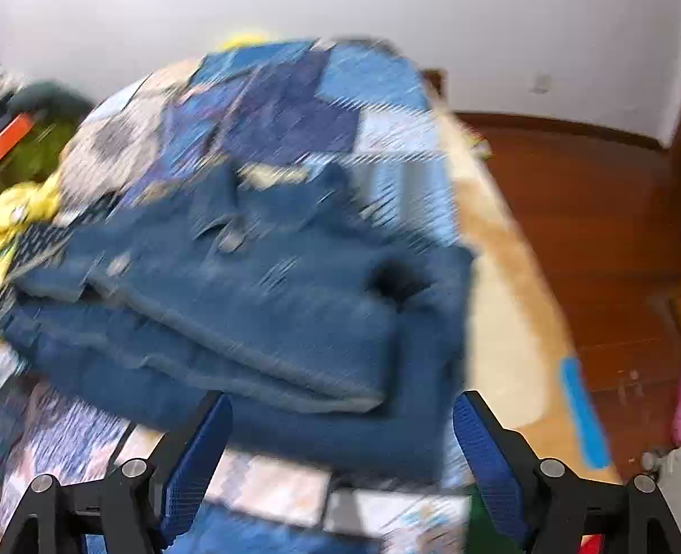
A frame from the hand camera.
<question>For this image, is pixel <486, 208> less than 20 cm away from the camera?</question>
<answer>No.</answer>
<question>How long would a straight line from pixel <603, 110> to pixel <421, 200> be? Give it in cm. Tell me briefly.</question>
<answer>168.0 cm</answer>
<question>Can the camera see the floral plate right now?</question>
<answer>No.</answer>
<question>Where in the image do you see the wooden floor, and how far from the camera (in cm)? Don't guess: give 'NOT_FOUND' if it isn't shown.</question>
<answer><606, 228>, 97.7 cm</answer>
